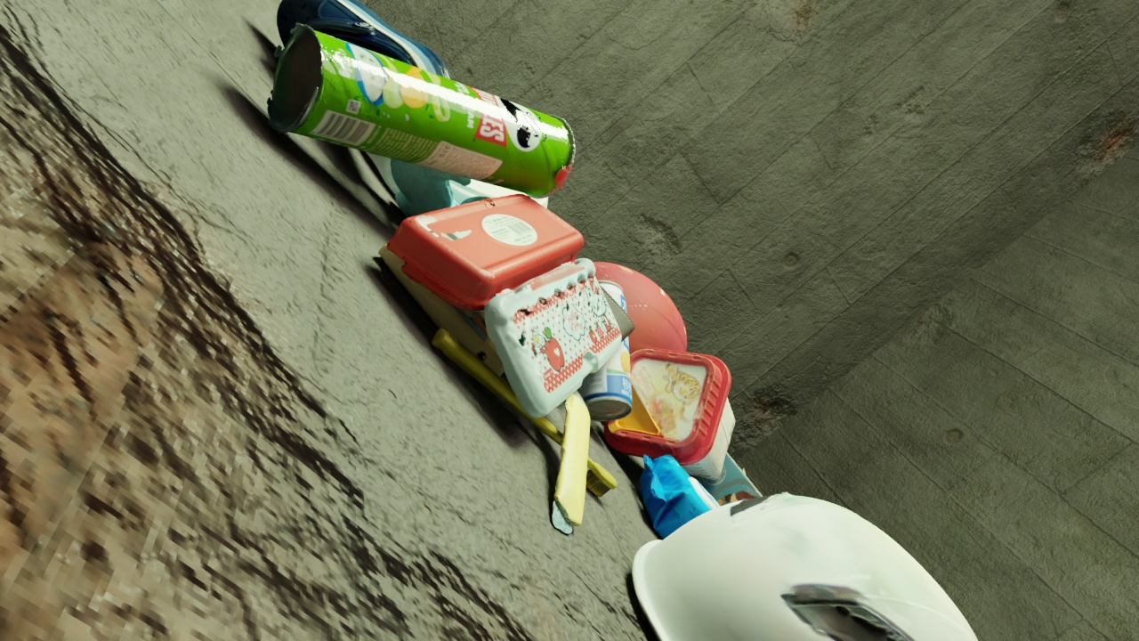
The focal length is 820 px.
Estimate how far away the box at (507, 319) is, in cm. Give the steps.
Edge pixels: (406, 218), (579, 389)
Physical size parallel to the image plane: about 17.3 cm
Size in the image = sqrt((579 - 406)^2 + (389 - 218)^2) = 243 px
Depth = focal length * physical size / size in the image = 820 * 17.3 / 243 = 58.4 cm
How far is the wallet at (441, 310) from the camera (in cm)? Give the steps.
Edge pixels: (380, 248), (501, 375)
Physical size parallel to the image plane: about 12.4 cm
Size in the image = sqrt((501 - 380)^2 + (375 - 248)^2) = 175 px
Depth = focal length * physical size / size in the image = 820 * 12.4 / 175 = 58.1 cm
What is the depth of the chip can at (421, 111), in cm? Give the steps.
Edge pixels: (275, 72), (566, 178)
Physical size parallel to the image plane: about 23.0 cm
Size in the image = sqrt((566 - 275)^2 + (178 - 72)^2) = 310 px
Depth = focal length * physical size / size in the image = 820 * 23.0 / 310 = 60.8 cm
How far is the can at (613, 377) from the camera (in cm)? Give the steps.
Edge pixels: (606, 280), (605, 421)
Physical size parallel to the image plane: about 14.1 cm
Size in the image = sqrt((606 - 605)^2 + (421 - 280)^2) = 141 px
Depth = focal length * physical size / size in the image = 820 * 14.1 / 141 = 82.0 cm
